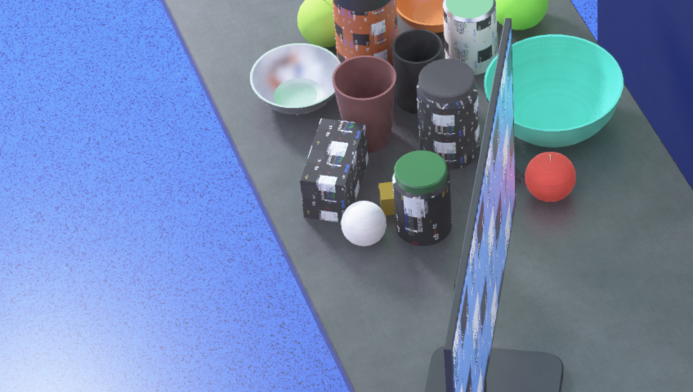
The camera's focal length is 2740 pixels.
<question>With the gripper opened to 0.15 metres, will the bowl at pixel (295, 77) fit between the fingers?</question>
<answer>yes</answer>
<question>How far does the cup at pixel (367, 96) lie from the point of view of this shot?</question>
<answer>The cup at pixel (367, 96) sits 3.79 metres from the camera.</answer>
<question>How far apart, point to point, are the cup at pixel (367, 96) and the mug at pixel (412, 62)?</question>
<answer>The cup at pixel (367, 96) and the mug at pixel (412, 62) sit about 0.08 metres from each other.</answer>
